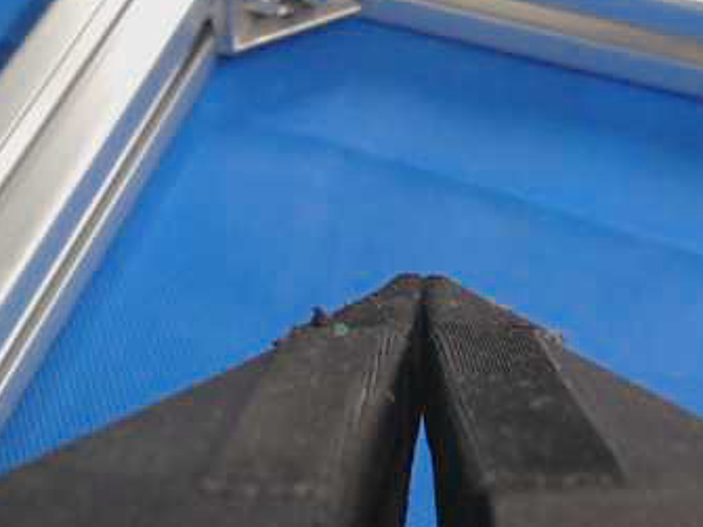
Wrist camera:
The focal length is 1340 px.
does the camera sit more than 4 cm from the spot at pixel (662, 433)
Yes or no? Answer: Yes
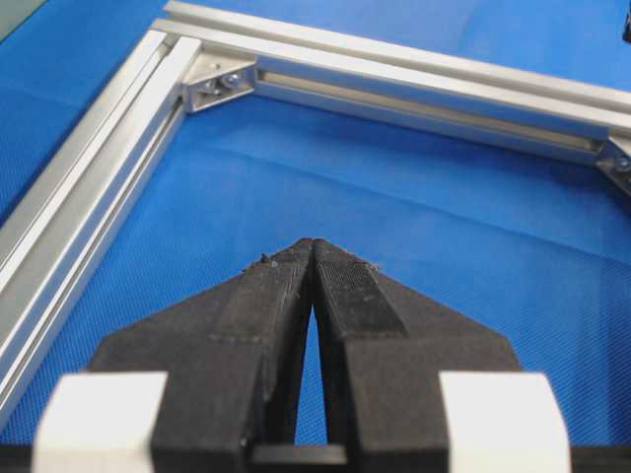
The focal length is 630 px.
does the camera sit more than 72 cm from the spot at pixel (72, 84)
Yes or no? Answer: No
